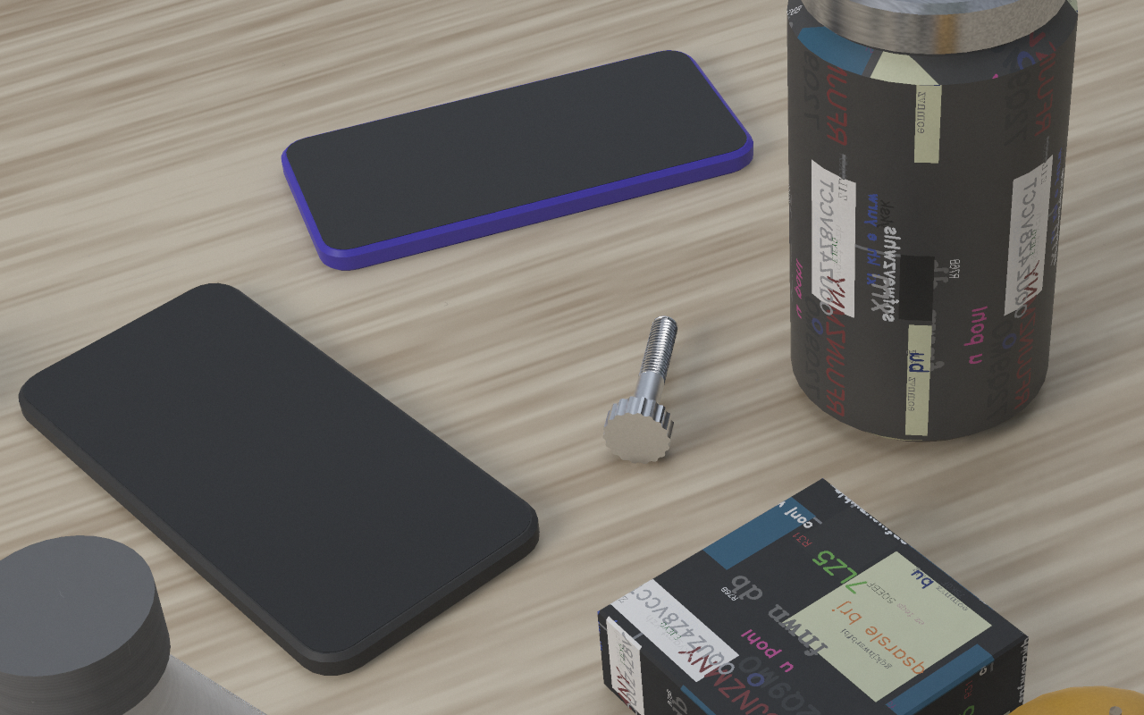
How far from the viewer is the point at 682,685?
0.522 meters

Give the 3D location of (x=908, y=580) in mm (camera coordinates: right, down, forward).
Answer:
(83, 55, 543)

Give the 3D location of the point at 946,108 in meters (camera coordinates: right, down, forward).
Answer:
(0.092, -0.061, 0.544)

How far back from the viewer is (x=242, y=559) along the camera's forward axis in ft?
1.948

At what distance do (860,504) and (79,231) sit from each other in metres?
0.284

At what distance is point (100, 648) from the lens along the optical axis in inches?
13.12

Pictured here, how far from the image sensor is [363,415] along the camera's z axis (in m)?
0.636

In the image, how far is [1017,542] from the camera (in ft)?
1.934

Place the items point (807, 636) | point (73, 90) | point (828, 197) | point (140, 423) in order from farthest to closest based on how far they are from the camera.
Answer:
point (73, 90)
point (140, 423)
point (828, 197)
point (807, 636)

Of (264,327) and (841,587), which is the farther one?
(264,327)

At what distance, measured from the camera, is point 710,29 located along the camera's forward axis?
0.800 m

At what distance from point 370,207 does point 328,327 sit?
52 mm

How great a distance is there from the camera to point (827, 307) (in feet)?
1.972

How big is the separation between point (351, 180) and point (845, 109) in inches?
8.76

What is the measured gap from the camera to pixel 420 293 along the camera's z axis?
692 millimetres

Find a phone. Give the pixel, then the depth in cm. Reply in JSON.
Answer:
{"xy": [280, 475], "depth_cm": 61.9}

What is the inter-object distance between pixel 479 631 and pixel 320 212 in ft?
0.622

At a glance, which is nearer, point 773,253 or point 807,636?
point 807,636
